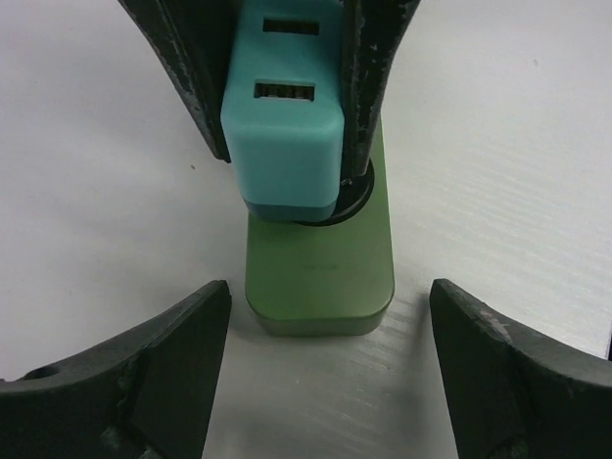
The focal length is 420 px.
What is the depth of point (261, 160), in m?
0.093
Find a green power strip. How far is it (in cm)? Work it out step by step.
Position in the image: (318, 274)
Edge pixels: (247, 245), (390, 233)
Apparent span = √((390 - 247)² + (245 - 233)²) = 144 px
Real span ≈ 4.5 cm
Depth = focal length × real span / apparent span = 420 × 4.5 / 144 = 13.1 cm
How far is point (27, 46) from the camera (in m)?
0.195
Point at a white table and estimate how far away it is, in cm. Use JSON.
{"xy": [42, 196], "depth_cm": 16.7}
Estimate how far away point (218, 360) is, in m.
0.134
